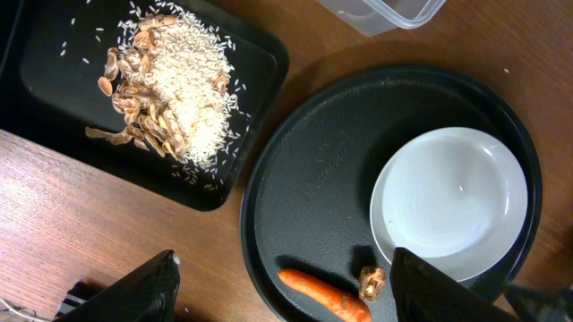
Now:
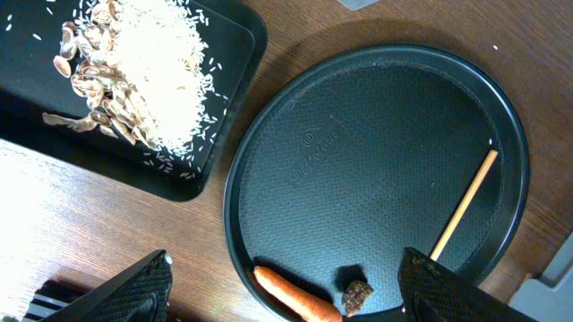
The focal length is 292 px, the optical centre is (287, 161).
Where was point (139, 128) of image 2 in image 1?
[169, 142]
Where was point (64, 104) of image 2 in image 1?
[105, 119]
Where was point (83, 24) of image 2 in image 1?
[126, 49]
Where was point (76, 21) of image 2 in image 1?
[120, 46]
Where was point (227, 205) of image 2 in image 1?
[247, 216]
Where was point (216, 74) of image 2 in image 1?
[240, 94]
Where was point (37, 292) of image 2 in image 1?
[68, 292]
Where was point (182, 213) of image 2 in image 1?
[204, 222]
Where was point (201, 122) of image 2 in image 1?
[225, 138]
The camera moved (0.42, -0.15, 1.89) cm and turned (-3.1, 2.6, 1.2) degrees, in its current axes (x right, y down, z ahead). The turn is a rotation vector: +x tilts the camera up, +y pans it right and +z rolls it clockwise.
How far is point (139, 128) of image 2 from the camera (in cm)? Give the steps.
In image 1: (169, 142)
Lens distortion: small
Without the rotation = (169, 142) rotated by (3.1, -2.6, -1.2) degrees = (152, 128)
Parallax in x = 152 - 139 = 13 px
Pixels from centre = 152 - 287 = -135 px
Depth = (focal length * move right - pixels from centre * move ahead) / parallax = (292 * 0.42 - (-135) * 1.89) / 13 = (122.64 - (-255.15)) / 13 = 377.79 / 13 = 29.1 cm
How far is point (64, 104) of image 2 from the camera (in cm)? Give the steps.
In image 1: (105, 119)
Lens distortion: small
Without the rotation = (105, 119) rotated by (3.1, -2.6, -1.2) degrees = (83, 105)
Parallax in x = 83 - 64 = 19 px
Pixels from centre = 83 - 287 = -204 px
Depth = (focal length * move right - pixels from centre * move ahead) / parallax = (292 * 0.42 - (-204) * 1.89) / 19 = (122.64 - (-385.56)) / 19 = 508.2 / 19 = 26.7 cm
